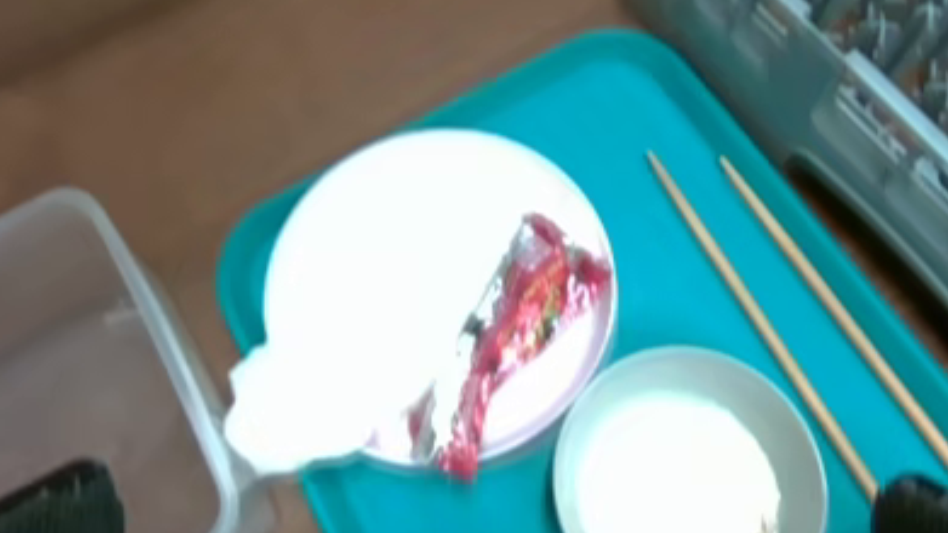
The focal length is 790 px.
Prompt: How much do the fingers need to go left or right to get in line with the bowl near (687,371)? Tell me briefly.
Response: Best guess: 0.090 m right.

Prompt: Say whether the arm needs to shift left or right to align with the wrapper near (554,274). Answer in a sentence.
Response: I'd say right.

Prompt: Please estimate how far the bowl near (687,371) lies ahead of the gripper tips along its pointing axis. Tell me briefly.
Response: Looks like 0.241 m.

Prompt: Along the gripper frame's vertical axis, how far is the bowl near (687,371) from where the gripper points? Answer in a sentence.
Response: The gripper should go 0.160 m down.

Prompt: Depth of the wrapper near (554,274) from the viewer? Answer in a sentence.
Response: I'd say 0.406 m.

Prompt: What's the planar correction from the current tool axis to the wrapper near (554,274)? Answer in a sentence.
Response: Shift 0.026 m right and 0.129 m down.

